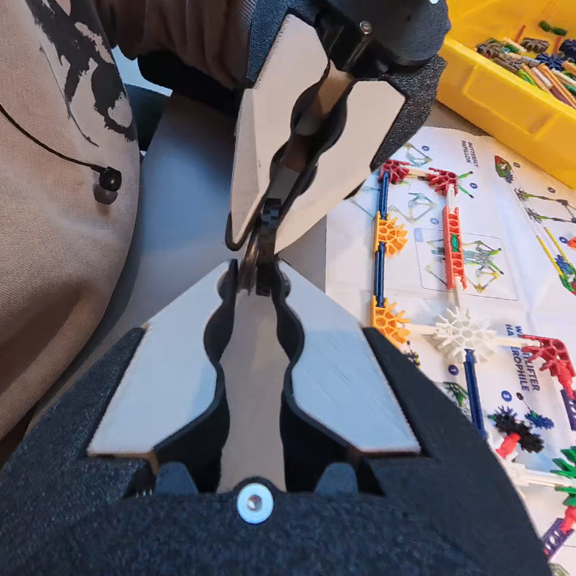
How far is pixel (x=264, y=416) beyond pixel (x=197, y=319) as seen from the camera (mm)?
84

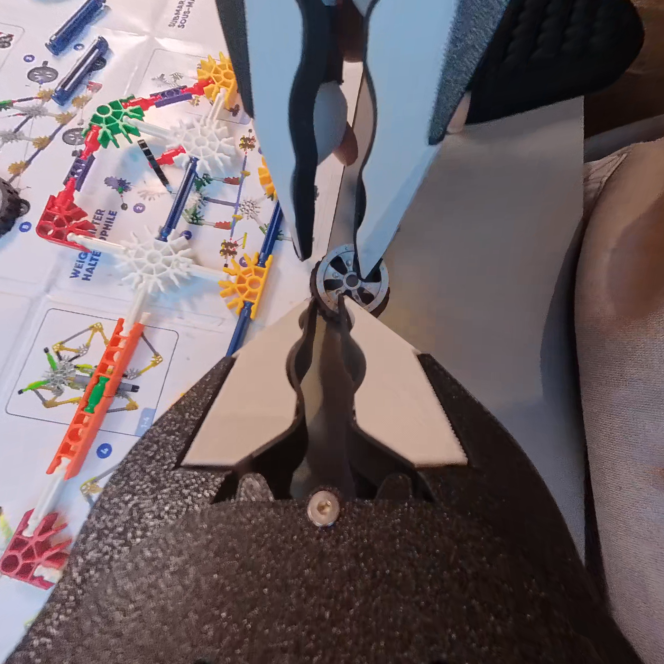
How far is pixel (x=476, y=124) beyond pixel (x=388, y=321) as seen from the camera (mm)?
33

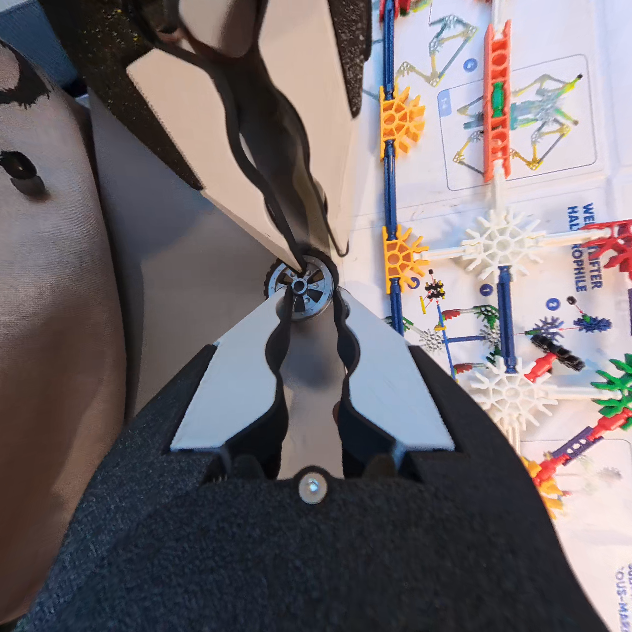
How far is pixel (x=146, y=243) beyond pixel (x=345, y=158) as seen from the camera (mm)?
70

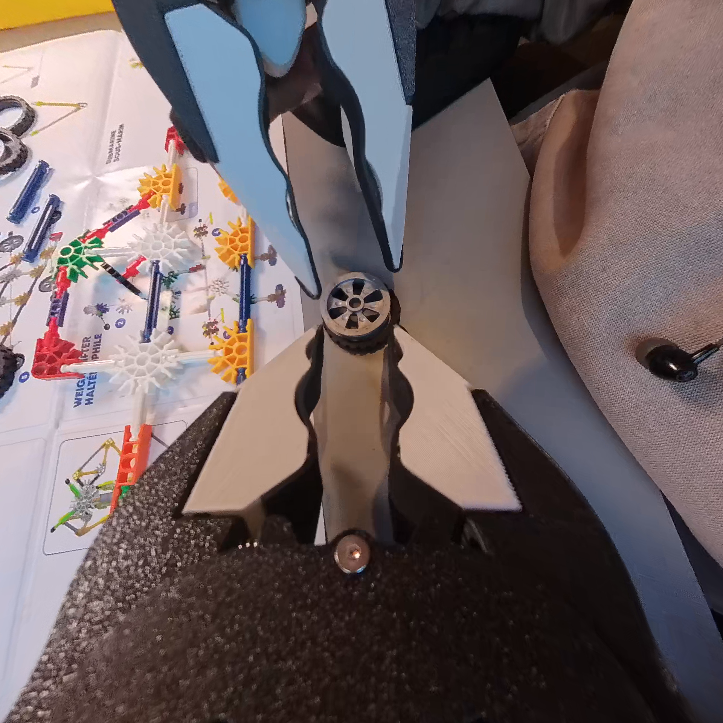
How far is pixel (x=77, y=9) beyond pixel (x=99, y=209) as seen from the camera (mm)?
76

